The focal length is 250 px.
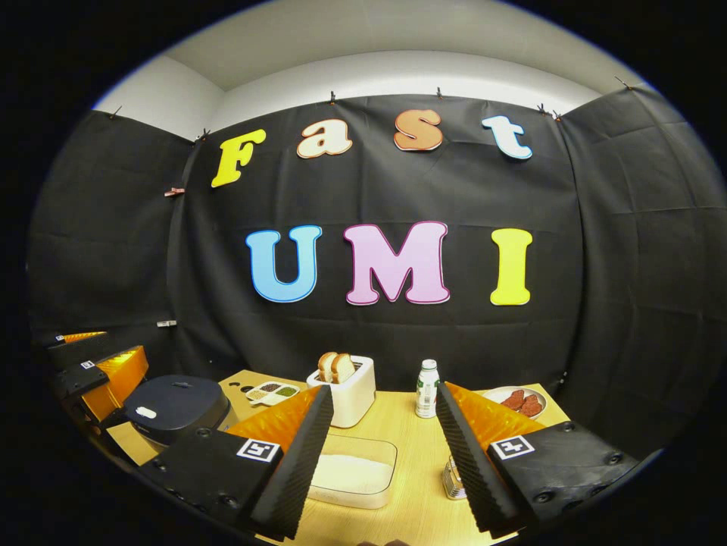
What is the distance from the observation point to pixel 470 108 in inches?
32.87

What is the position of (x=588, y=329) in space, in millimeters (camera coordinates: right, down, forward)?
(902, 255, 636)

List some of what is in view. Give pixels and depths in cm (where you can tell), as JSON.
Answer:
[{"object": "table", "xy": [411, 500]}, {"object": "rice cooker", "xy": [173, 409]}, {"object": "white toaster", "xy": [346, 387], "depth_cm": 52.8}, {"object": "chopstick holder", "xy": [453, 479]}, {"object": "small white bottle", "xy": [427, 387], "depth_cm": 55.4}]

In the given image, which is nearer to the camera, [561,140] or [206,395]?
[206,395]

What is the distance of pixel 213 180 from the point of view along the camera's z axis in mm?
909

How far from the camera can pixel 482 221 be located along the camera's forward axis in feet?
2.627

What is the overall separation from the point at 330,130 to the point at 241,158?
0.435 meters

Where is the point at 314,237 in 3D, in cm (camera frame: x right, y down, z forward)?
(-18.4, -14.9, 89.1)

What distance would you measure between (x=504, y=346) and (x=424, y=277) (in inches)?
17.15

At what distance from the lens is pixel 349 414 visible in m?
0.527

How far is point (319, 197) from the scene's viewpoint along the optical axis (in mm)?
896

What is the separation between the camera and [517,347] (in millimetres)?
757

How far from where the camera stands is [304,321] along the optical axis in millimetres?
886

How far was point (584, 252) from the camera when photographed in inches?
27.81

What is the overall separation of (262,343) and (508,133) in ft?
4.958

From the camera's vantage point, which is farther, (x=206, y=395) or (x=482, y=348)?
(x=482, y=348)

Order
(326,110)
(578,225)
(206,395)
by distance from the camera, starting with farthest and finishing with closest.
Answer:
(326,110)
(578,225)
(206,395)

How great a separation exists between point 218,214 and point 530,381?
158.1 cm
